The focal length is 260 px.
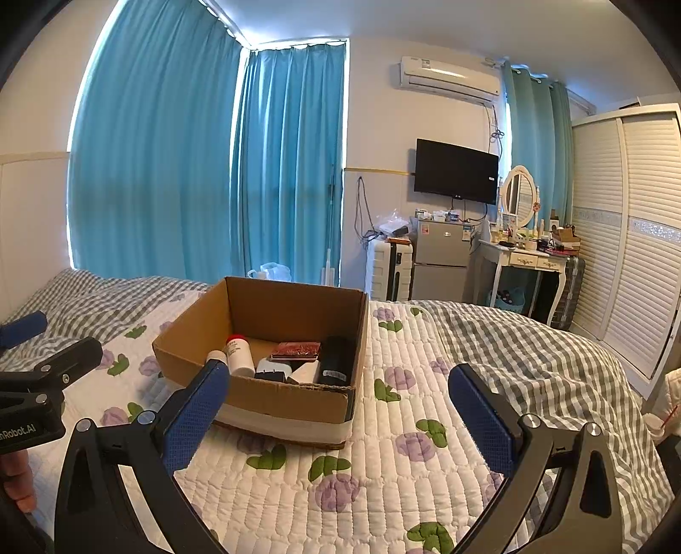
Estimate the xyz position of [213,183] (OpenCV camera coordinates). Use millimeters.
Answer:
(-951, -766, 1695)

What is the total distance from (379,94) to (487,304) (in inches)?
75.54

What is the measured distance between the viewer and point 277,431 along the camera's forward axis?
23.8 centimetres

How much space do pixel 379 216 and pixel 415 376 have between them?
183.4cm

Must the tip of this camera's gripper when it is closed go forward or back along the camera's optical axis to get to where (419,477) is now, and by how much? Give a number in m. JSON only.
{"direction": "forward", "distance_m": 0.068}

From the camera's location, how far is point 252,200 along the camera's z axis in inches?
83.29

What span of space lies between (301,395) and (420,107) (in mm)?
2295

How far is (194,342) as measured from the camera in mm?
304

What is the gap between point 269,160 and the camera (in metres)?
2.022

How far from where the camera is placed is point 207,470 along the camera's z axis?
0.668 feet

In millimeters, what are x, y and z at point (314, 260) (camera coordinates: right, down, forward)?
(-228, -228, 2269)

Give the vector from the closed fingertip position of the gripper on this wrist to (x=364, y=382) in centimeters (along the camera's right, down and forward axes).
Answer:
(3.2, 9.6, 21.9)

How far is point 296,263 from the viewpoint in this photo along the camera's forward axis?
2246 millimetres

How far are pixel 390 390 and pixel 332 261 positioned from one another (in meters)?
1.953

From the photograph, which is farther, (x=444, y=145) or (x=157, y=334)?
(x=444, y=145)

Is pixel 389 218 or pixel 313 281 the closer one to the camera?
pixel 389 218

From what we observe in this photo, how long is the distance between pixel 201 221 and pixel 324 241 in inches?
40.94

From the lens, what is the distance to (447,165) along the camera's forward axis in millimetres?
1798

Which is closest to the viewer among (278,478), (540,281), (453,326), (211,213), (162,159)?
(278,478)

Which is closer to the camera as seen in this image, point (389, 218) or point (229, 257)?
point (389, 218)

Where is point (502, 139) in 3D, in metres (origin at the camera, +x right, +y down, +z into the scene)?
(1.428, -1.296, 1.725)

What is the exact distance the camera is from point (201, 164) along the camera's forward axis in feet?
4.869

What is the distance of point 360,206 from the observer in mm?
2038

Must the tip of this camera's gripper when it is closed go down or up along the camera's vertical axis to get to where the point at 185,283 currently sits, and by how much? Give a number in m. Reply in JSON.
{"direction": "up", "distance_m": 0.045}

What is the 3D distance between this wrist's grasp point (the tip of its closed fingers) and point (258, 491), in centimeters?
20.1

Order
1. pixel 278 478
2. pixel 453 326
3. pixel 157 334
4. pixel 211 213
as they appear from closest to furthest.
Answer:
pixel 278 478 < pixel 157 334 < pixel 453 326 < pixel 211 213

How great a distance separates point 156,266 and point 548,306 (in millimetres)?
2894
